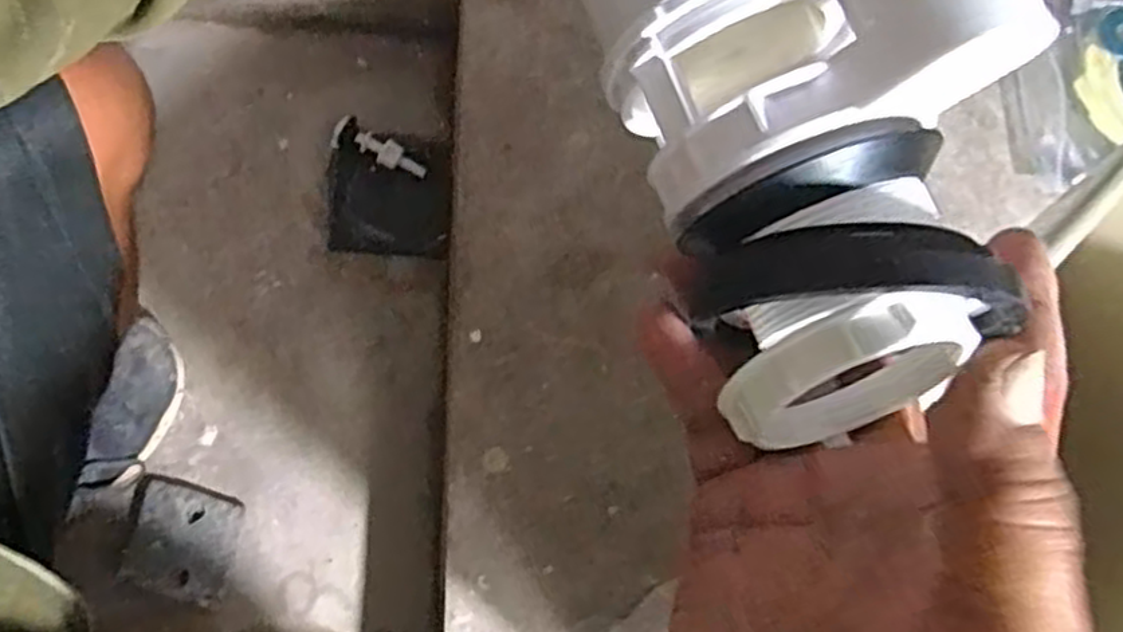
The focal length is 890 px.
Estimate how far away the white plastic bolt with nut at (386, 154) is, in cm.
74.4
